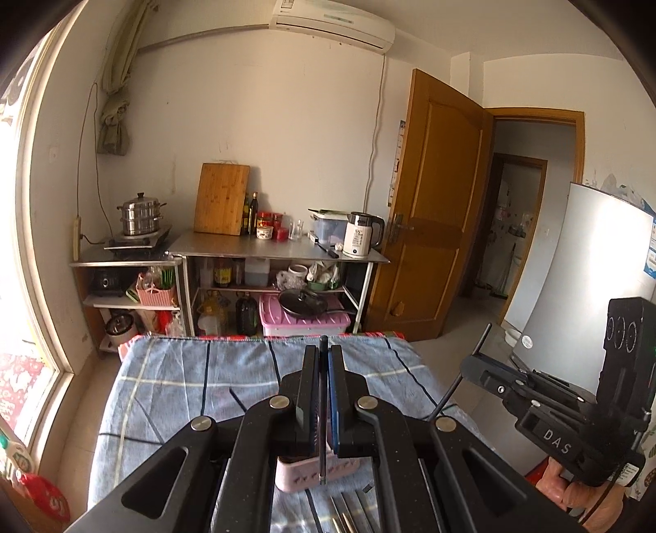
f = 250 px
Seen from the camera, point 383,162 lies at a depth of 161 cm.
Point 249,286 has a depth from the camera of 158 cm.
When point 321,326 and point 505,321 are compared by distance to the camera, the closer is point 321,326.
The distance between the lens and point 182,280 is 114 cm.
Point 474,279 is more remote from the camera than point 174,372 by 259 cm.
